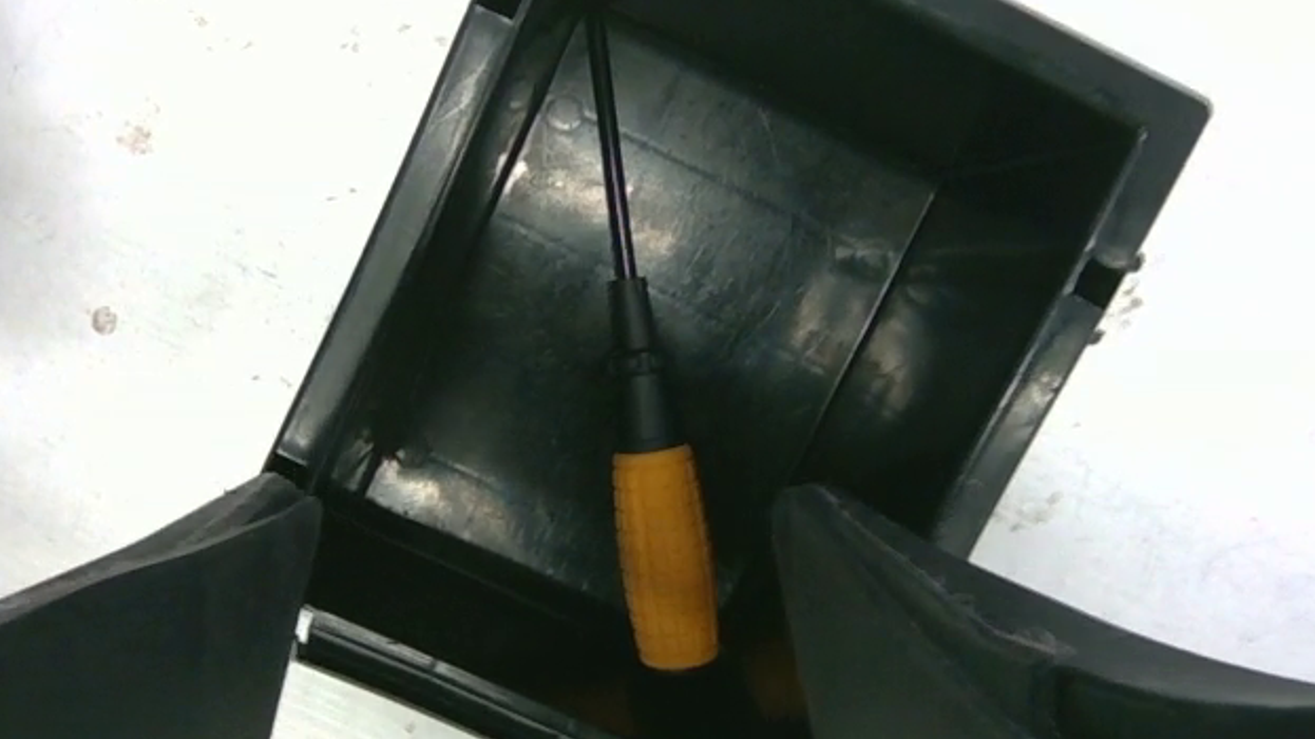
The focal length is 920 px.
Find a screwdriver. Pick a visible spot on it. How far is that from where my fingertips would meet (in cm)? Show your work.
Where the fingertips would meet: at (539, 495), depth ≈ 14.9 cm
Screwdriver: at (661, 526), depth ≈ 21.4 cm
Forward = object depth − fingertip depth = 21.4 − 14.9 = 6.5 cm
Right of the fingertips ≈ 2.7 cm
Down from the fingertips ≈ 1.5 cm
Distance = √(forward² + right² + down²) = √(6.5² + 2.7² + 1.5²) = 7.2 cm
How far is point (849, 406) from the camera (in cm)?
22.3
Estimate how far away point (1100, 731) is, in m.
0.06
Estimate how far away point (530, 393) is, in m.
0.23
